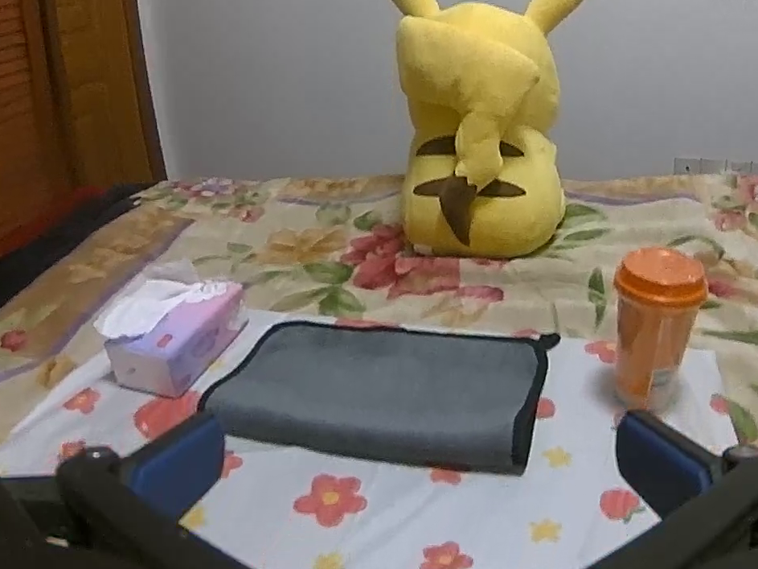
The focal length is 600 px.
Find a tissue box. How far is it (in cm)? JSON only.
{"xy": [163, 360], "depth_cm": 54.0}
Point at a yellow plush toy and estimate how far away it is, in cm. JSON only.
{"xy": [476, 66], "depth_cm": 72.3}
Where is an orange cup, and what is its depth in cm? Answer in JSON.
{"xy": [659, 284], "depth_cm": 45.0}
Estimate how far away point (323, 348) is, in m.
0.615
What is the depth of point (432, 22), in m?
0.744
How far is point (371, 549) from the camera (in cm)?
39.5
